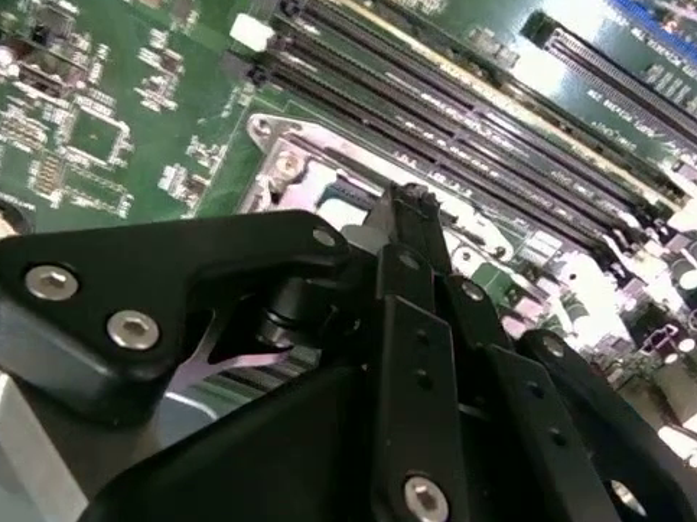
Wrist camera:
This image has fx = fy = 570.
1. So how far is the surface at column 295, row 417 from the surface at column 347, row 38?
4.8 in.
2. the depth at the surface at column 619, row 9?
6.2 in.
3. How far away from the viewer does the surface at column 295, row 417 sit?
3.0 in.
